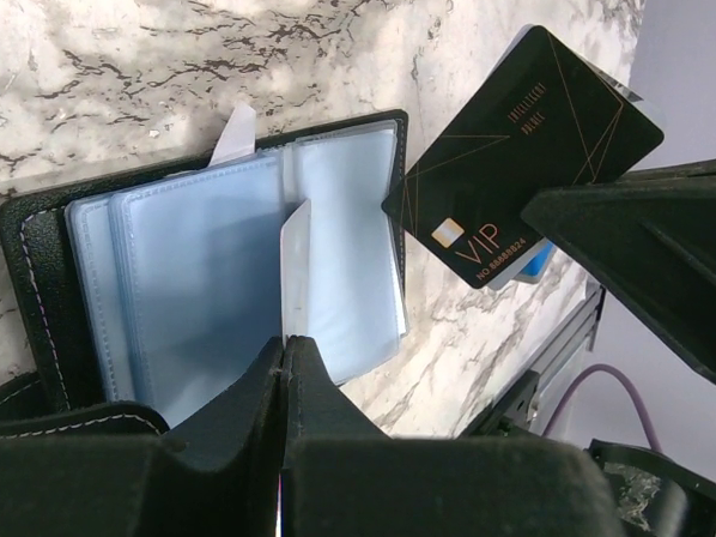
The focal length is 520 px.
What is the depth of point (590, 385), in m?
0.665
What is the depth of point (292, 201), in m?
0.168
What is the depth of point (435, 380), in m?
0.314
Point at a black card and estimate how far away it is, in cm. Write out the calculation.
Position in the image: (548, 130)
Edges: (443, 262), (602, 76)
Apparent span = √((602 − 443)² + (262 − 76)²) = 245 px
True span ≈ 8.4 cm
Distance = focal length × true span ÷ apparent span = 520 × 8.4 ÷ 245 = 17.8 cm
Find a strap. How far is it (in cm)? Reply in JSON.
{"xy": [13, 414], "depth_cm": 11.8}
